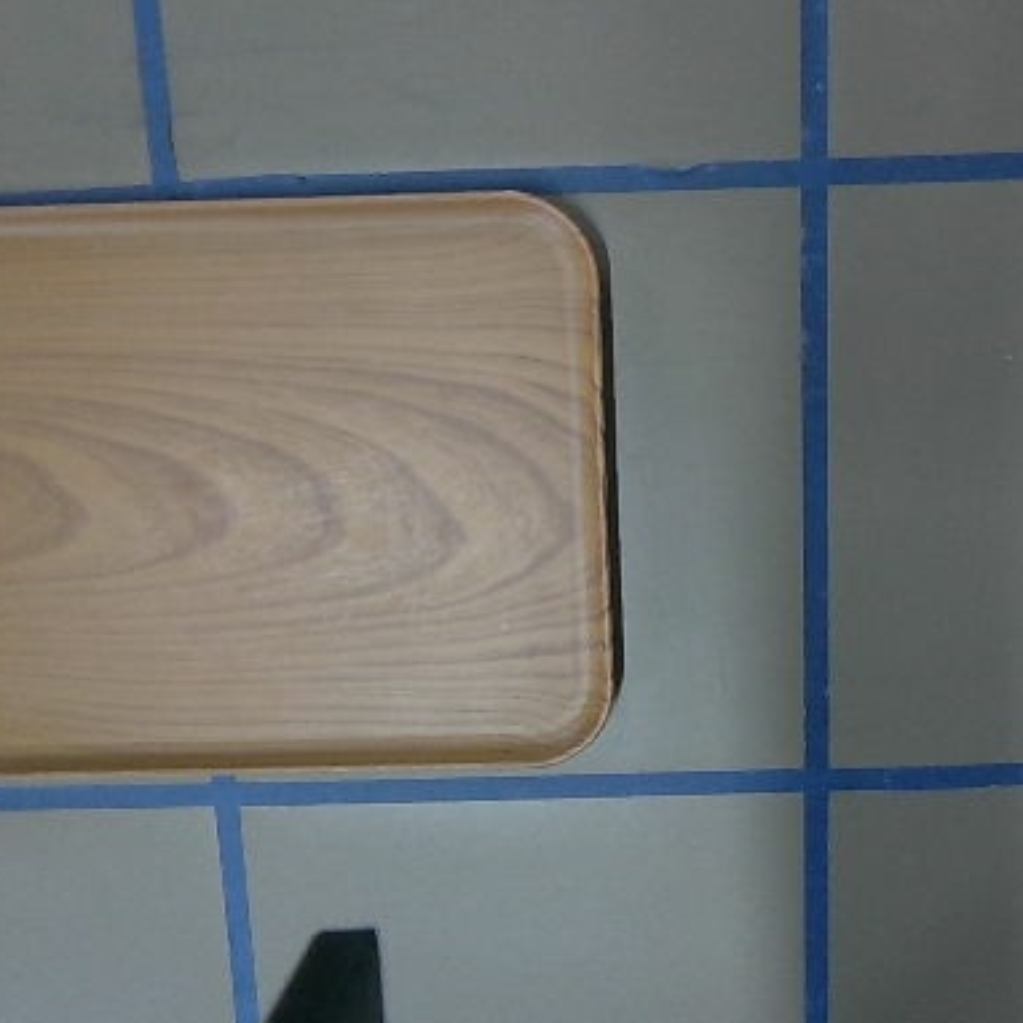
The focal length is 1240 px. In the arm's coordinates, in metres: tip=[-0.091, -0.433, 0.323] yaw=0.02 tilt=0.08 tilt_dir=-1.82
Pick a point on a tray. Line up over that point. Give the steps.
Tray: at (194, 486)
Going straight down, the gripper lands at: (704, 507)
Error right in the image ≈ -0.200 m
Error up in the image ≈ 0.010 m
Image right, in the arm's axes = (cos(yaw), sin(yaw)) = (cos(0.02), sin(0.02)) = (1.000, 0.020)
Image up, in the arm's axes = (-sin(yaw), cos(yaw)) = (-0.020, 1.000)
Move = error right × image right + error up × image up = -0.200 × (1.000, 0.020) + 0.010 × (-0.020, 1.000) = (-0.200, 0.006) m
Goal = tip + move = (-0.091, -0.433) + (-0.200, 0.006) = (-0.291, -0.427) m
Length of the move = √((-0.200)² + 0.006²) = 0.200 m
Already lined up (within 0.02 m)? 0.200 ≥ 0.02, so no
